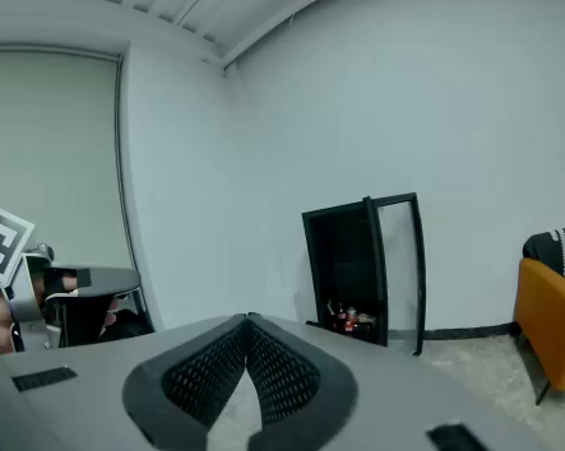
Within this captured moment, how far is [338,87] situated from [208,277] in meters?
1.64

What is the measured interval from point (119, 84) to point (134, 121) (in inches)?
19.13

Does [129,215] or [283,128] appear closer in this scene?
[129,215]

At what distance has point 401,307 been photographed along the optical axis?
1.22 metres

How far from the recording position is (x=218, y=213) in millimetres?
1365

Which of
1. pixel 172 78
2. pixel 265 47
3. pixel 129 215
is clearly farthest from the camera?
pixel 265 47

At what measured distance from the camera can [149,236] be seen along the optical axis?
36.49 inches

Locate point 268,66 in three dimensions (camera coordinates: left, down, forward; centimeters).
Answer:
(7.8, -144.2, 144.3)

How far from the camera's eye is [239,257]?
4.854ft

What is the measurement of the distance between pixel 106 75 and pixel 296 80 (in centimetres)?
150.7

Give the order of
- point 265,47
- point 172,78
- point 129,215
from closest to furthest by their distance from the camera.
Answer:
point 129,215 < point 172,78 < point 265,47

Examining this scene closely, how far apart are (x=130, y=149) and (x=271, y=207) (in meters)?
1.15

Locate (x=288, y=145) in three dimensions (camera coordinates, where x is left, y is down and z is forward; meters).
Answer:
(-0.063, -0.640, 1.490)

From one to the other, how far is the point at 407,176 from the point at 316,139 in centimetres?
67.5

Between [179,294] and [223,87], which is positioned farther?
[223,87]

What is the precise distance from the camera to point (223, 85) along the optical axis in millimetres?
1590

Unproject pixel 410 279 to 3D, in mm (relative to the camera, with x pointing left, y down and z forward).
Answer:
(-836, 353, 1164)

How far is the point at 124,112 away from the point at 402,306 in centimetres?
226.5

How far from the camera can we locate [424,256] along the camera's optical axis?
1.02m

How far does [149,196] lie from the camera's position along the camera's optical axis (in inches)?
37.26

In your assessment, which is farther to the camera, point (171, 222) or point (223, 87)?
point (223, 87)

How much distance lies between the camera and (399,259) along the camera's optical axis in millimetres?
1177

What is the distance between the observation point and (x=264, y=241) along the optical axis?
1.72 metres
